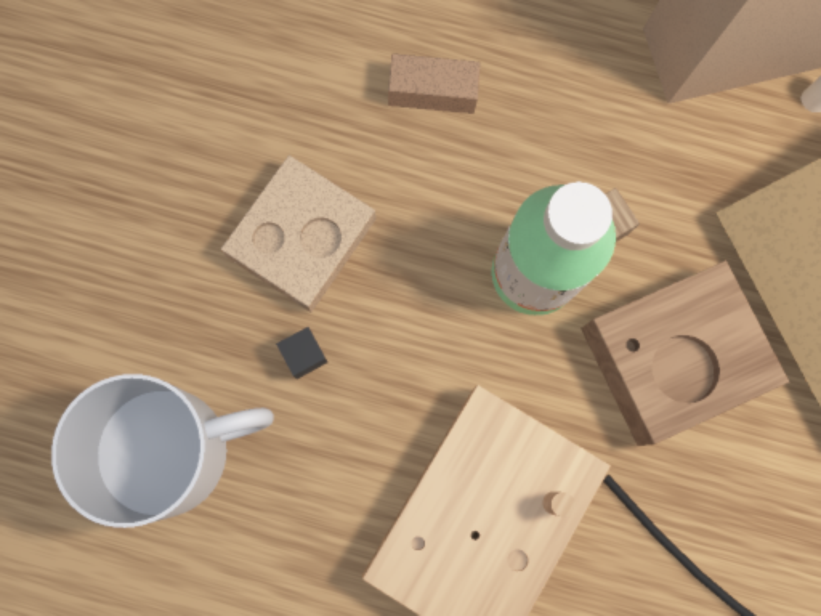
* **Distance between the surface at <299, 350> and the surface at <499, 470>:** 13.2 centimeters
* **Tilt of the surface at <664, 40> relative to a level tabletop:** 90 degrees
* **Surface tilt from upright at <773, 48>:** 0 degrees
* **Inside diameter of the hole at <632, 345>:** 0.8 centimeters
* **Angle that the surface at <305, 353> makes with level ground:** 0 degrees
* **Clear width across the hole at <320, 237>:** 2.5 centimeters
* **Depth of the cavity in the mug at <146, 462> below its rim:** 6.2 centimeters
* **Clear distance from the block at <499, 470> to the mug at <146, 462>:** 8.6 centimeters
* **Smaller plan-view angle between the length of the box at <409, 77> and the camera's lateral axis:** 5 degrees
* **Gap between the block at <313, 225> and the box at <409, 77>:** 6.6 centimeters
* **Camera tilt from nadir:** 11 degrees
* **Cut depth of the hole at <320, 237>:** 0.6 centimeters
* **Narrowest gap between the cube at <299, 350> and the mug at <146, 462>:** 2.5 centimeters
